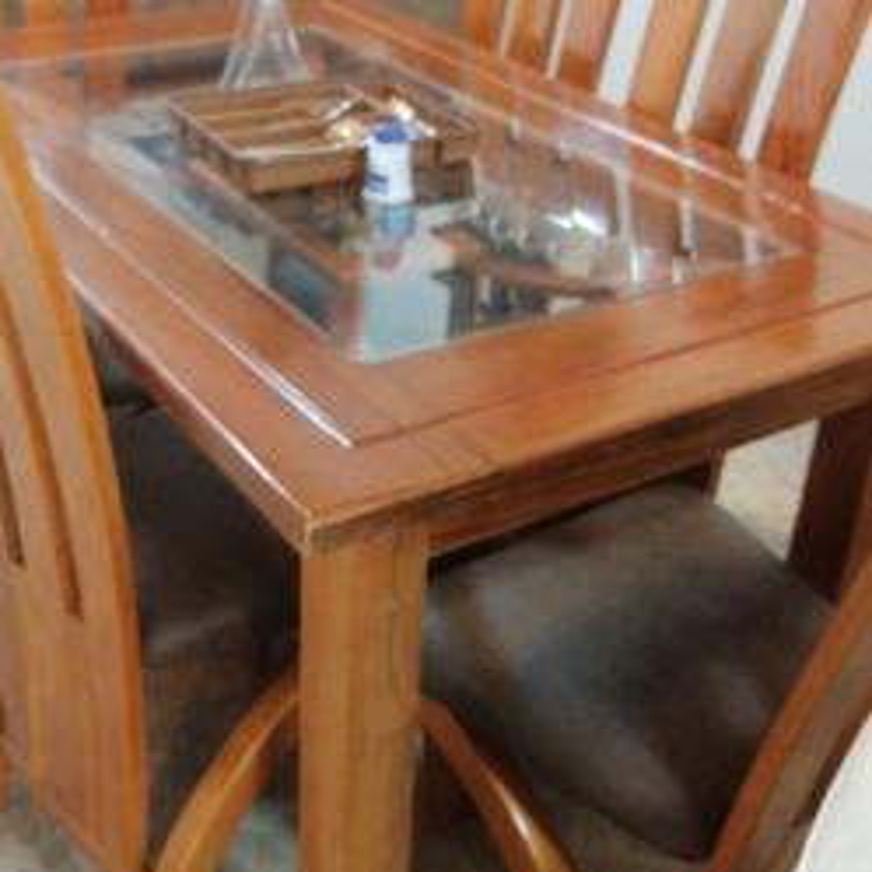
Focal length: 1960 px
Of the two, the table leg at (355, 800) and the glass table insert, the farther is the glass table insert.
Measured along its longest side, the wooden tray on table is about 0.38m.
